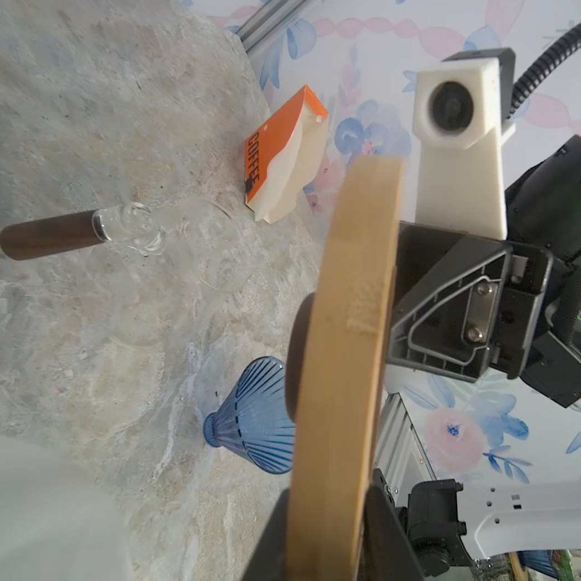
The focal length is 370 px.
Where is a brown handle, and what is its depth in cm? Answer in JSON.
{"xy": [55, 235], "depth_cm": 23.4}
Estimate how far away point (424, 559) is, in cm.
43.0
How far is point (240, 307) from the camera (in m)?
0.458
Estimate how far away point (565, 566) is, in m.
0.732
